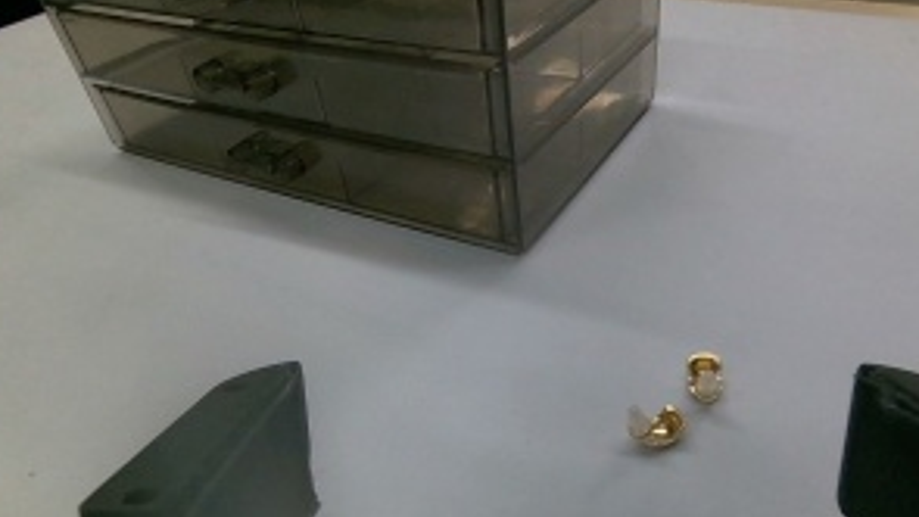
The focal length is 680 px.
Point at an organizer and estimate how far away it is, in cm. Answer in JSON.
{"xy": [425, 104], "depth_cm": 21.8}
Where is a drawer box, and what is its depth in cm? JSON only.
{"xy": [487, 200], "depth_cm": 23.2}
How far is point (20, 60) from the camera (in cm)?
44.5
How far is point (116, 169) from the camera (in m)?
0.322
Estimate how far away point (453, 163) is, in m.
0.228
